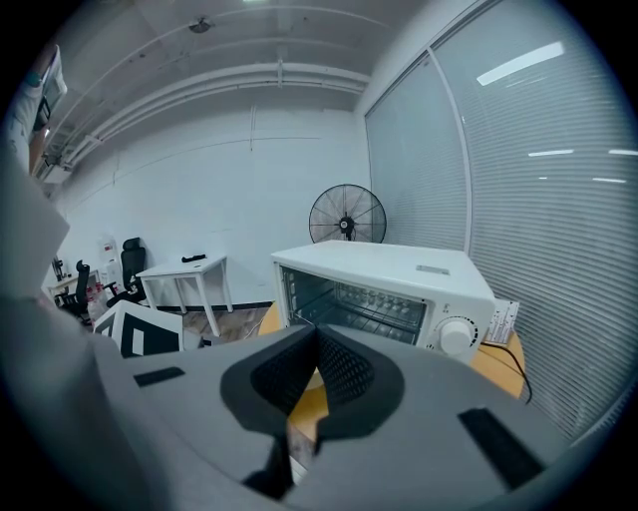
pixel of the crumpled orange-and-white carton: Can't see any crumpled orange-and-white carton.
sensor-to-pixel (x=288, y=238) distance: 5.8ft.
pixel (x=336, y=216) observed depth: 5.5ft.
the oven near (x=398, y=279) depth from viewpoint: 0.6ft.
